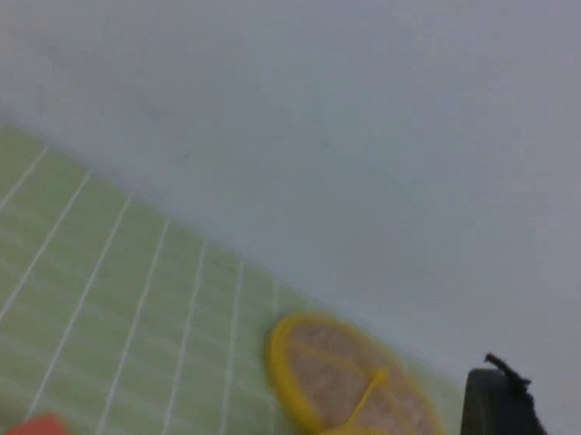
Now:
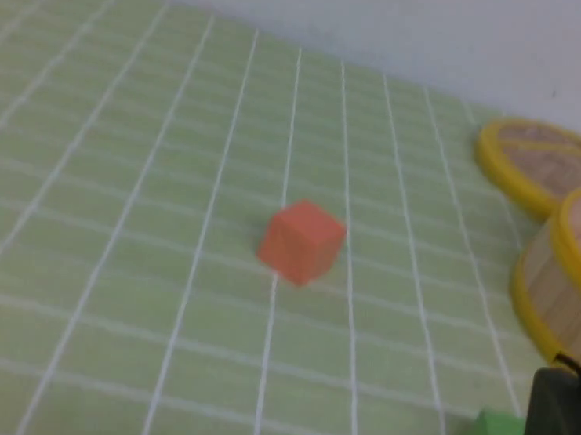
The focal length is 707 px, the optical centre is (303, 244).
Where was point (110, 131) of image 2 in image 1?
out of view
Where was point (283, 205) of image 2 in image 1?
[38, 397]
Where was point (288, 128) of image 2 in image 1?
[80, 297]
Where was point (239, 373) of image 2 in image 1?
out of view
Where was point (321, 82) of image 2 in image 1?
[136, 244]
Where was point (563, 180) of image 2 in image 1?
[331, 396]
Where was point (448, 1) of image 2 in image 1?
[276, 193]
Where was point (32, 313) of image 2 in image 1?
out of view
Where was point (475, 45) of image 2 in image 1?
[294, 235]
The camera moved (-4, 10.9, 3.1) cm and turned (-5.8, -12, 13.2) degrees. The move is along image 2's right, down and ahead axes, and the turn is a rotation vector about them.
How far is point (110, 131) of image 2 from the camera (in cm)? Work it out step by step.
Match in image 1: out of view, so can't triangulate
Estimated depth ≈ 50.1 cm
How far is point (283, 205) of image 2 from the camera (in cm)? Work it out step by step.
Match in image 1: (38, 397)
Lens distortion: small
With the camera's turn undone = (38, 397) rotated by (5.8, 12, -13.2) degrees = (229, 354)
Shift in y = 354 − 205 = 149 px
Pixels from centre = 354 − 244 = 110 px
Depth = (focal length × move down − pixels from centre × move ahead) / shift = (707 × 10.9 − 110 × 3.1) / 149 = (7706.3 − 341) / 149 = 7365.3 / 149 = 49.4 cm
